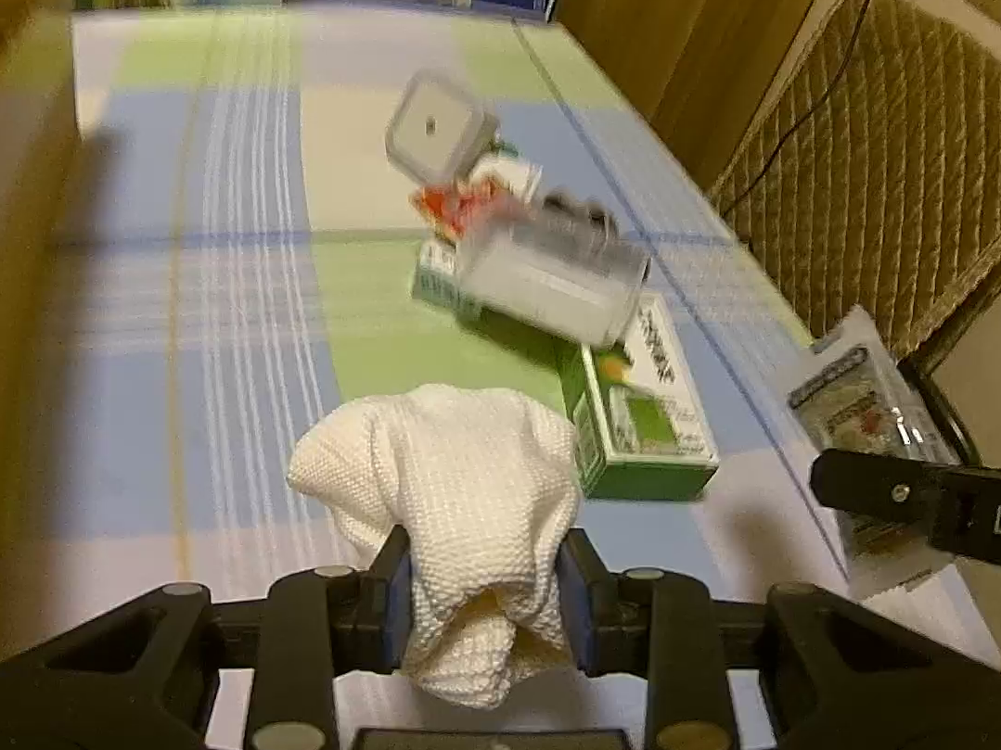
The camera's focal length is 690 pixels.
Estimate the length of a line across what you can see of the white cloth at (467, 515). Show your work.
True span ≈ 7.3 cm
Edges: (394, 396), (559, 664)
Span in the image = sqrt((559 - 394)^2 + (664 - 396)^2) = 315 px
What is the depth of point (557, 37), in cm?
67.8
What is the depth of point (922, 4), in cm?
71.1
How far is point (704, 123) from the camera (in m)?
1.04
